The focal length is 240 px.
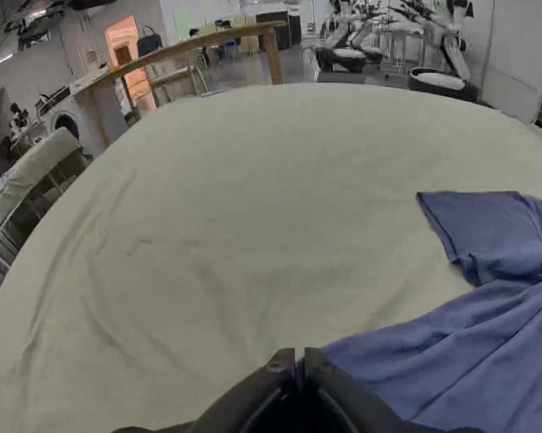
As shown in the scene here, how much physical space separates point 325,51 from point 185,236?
139.60 inches

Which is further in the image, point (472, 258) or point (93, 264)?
point (93, 264)

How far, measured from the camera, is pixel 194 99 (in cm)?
87.5

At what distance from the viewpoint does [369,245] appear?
23.7cm

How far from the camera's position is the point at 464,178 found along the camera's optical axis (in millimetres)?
304

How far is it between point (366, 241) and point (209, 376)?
205mm

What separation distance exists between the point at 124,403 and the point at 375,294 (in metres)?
0.26

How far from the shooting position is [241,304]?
0.21 metres

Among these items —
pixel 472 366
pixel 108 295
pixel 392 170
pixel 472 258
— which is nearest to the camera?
pixel 472 366

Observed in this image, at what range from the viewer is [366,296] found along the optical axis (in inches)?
7.69

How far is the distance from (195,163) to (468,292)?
18.17 inches

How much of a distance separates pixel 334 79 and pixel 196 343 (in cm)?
333.4

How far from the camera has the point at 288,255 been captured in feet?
0.80

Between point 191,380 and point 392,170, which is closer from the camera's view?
point 191,380

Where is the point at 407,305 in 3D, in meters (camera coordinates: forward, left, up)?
(0.180, -0.124, -0.079)

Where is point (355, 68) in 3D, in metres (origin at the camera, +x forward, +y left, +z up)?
(2.870, -1.138, 2.189)

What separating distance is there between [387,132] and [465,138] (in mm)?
212

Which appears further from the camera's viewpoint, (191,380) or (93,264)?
(93,264)

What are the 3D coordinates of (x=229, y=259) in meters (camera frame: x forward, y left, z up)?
(0.251, 0.045, -0.046)

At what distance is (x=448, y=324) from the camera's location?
15.0 centimetres

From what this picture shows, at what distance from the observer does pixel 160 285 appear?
0.784 ft

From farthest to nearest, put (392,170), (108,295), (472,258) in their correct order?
(392,170) > (108,295) > (472,258)

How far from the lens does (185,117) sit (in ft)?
2.27
